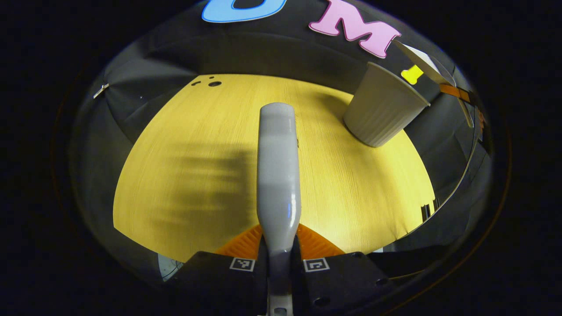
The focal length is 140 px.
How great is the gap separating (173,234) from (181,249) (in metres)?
0.032

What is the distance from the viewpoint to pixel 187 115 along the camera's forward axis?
311 millimetres

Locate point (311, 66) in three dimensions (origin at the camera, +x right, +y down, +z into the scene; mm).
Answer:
(121, -428, 429)

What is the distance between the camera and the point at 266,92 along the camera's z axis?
1.403ft

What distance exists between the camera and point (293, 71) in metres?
0.483

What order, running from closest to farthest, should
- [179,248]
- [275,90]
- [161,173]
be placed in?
[179,248] → [161,173] → [275,90]

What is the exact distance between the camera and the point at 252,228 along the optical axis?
0.401 feet

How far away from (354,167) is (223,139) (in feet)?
1.008

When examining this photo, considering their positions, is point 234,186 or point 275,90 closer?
point 234,186

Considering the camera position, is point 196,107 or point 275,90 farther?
point 275,90

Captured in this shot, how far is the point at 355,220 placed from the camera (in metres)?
0.226

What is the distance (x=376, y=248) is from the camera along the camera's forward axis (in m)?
0.189

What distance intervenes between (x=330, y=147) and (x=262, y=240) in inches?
11.20

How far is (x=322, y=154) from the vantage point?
0.305 meters

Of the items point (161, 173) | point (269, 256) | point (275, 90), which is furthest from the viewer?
point (275, 90)

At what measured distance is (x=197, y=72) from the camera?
0.447 m

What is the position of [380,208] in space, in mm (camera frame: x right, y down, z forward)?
(229, 125, 247)

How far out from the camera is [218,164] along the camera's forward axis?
0.818 feet

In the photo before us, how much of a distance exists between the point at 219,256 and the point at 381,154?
463 millimetres

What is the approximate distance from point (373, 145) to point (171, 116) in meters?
0.600

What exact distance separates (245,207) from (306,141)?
21.1 cm

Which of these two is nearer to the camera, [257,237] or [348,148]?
[257,237]

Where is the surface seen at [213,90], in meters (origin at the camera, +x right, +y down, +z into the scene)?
(-0.240, -0.284, 0.400)
